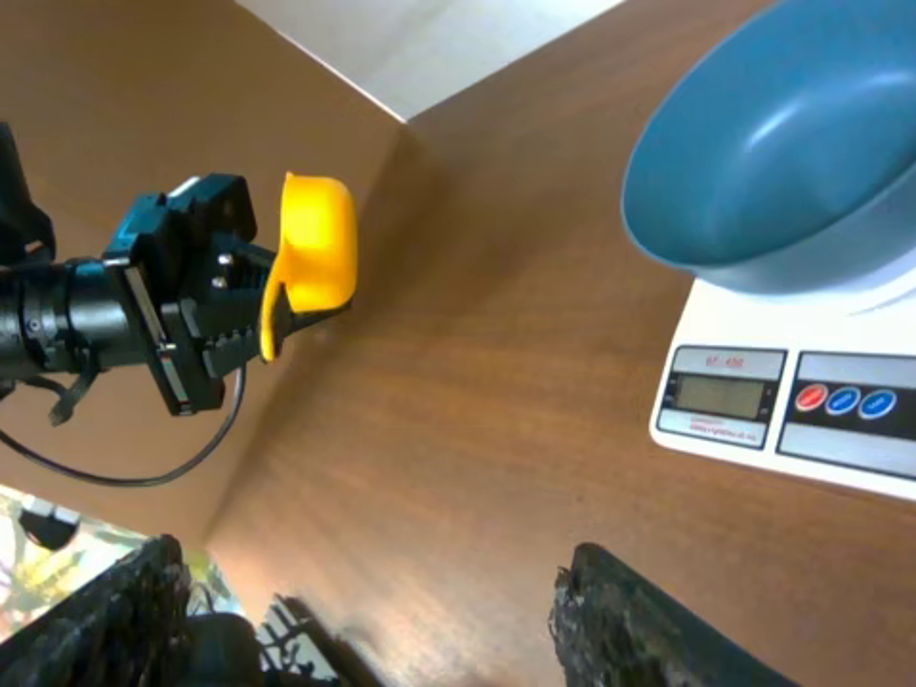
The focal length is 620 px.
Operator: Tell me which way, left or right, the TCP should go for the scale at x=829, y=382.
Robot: Looks like right.
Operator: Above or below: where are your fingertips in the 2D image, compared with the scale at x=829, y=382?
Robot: In the 2D image, the fingertips are below the scale at x=829, y=382.
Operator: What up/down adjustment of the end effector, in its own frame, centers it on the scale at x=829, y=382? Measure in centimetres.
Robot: Go 7.3 cm down.
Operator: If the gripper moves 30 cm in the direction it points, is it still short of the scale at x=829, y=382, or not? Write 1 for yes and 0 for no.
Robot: 0
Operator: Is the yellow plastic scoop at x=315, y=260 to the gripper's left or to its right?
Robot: Left, judging by the image.
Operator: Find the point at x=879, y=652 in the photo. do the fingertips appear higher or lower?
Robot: The fingertips are higher in the photo.
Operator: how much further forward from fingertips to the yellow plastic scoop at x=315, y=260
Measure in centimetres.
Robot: Still 18.8 cm.
